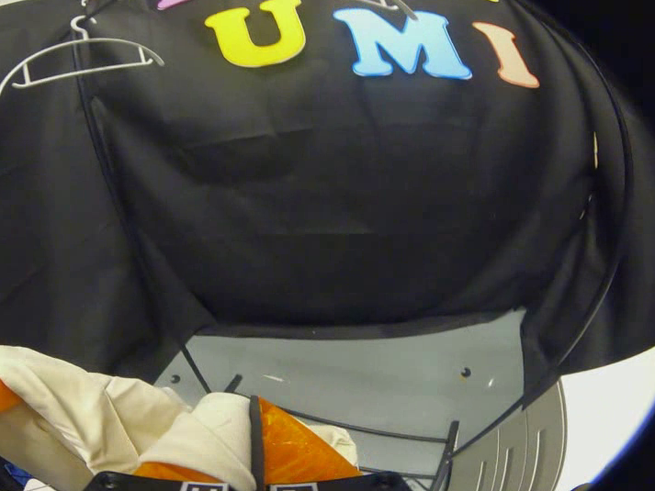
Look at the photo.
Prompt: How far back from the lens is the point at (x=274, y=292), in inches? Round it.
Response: 44 in.

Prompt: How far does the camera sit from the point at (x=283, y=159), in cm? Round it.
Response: 88 cm.

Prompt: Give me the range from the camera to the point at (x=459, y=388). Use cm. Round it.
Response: 89 cm.

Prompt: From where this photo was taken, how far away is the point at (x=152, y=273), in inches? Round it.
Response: 39 in.

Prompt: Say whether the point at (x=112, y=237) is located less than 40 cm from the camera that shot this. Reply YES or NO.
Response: NO.

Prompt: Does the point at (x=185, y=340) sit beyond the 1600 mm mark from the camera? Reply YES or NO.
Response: NO.

